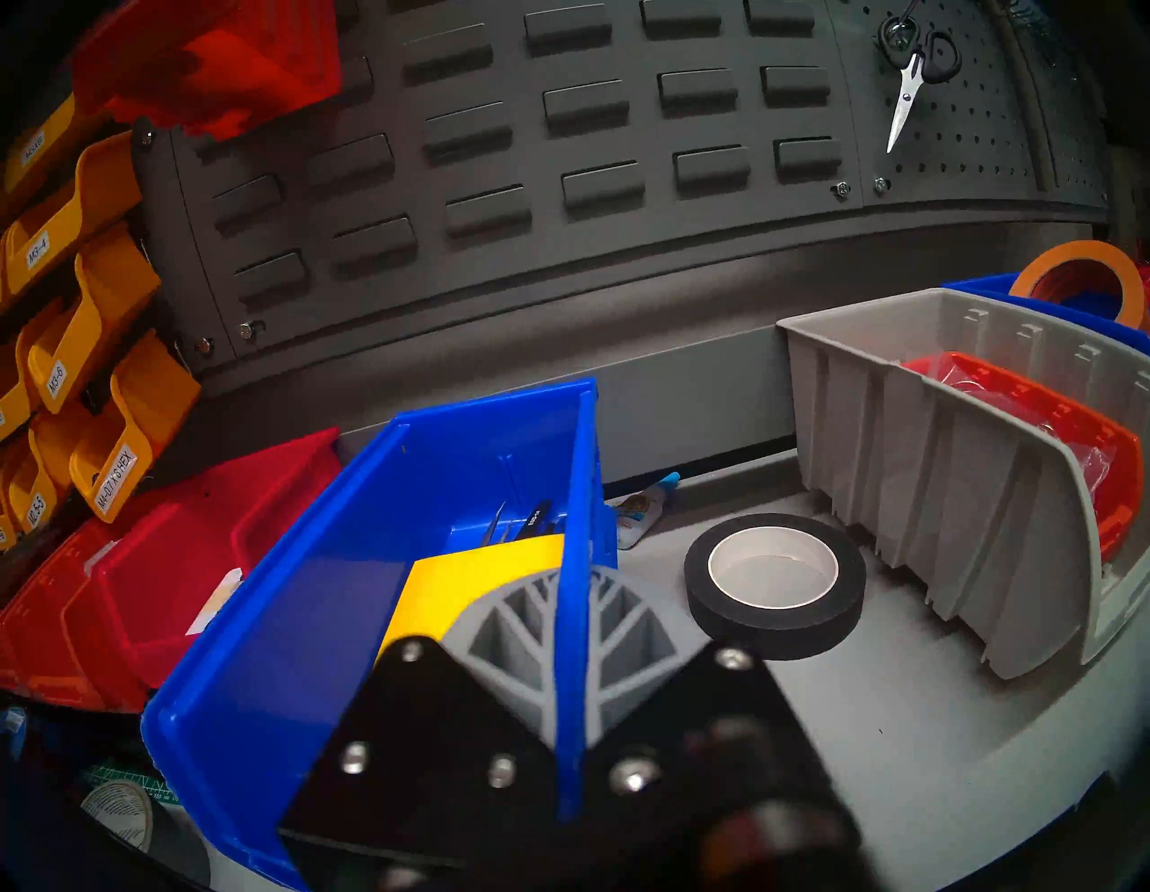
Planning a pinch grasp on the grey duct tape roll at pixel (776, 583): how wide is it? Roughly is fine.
approximately 4in

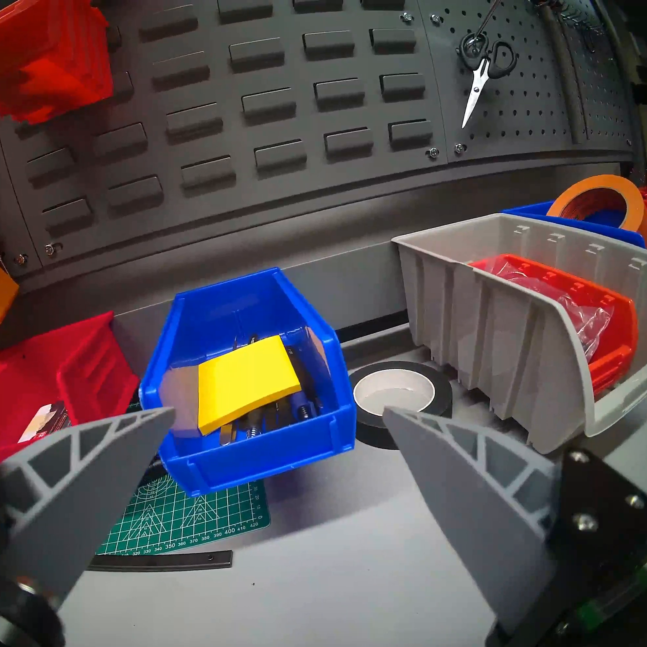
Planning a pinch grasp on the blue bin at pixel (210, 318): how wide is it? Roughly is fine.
approximately 4in

